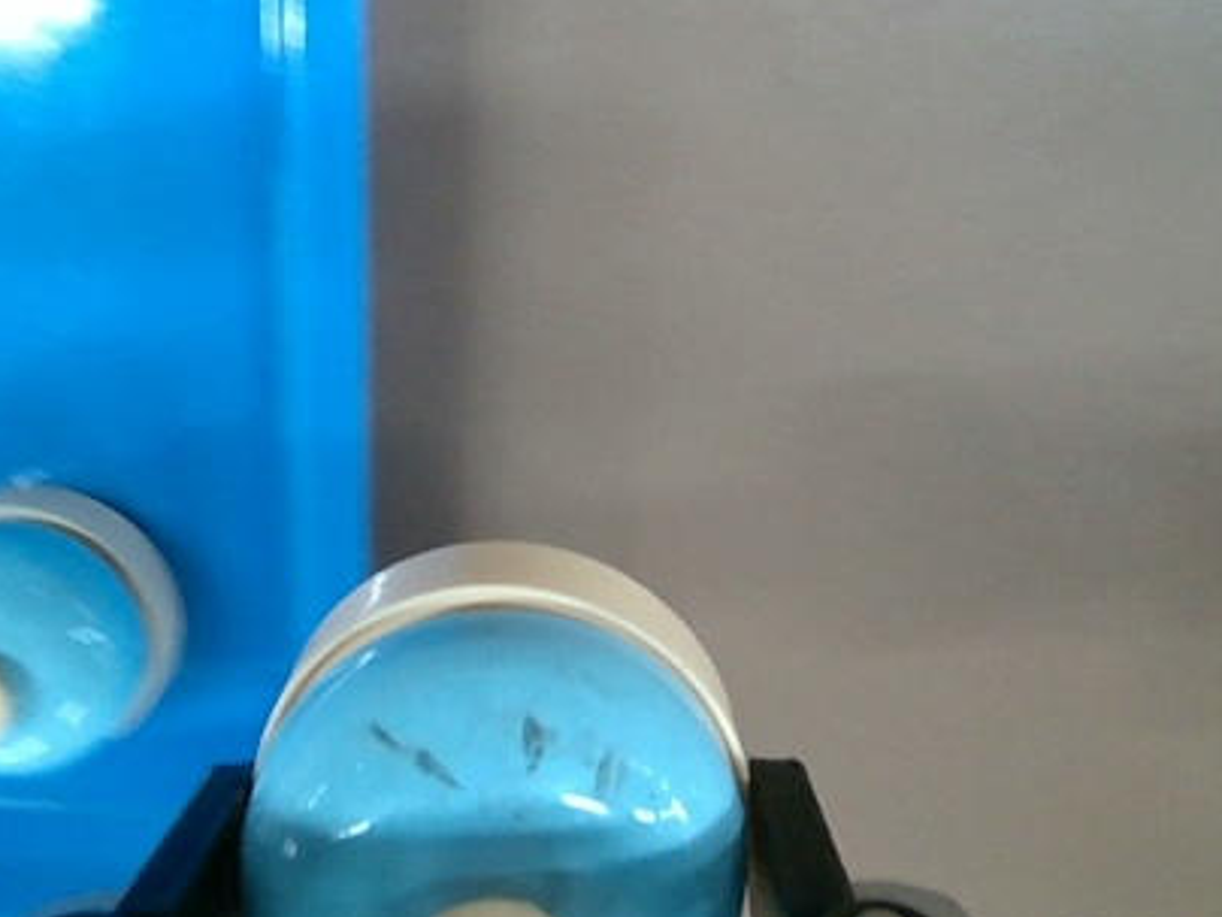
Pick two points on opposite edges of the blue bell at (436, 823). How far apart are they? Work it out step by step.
True span ~ 5.6 cm
Endpoints: (246, 823), (745, 823)
Span in the image = 745 - 246 = 499 px
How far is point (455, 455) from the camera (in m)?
0.270
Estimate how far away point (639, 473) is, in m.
0.269
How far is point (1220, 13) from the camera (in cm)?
23.6
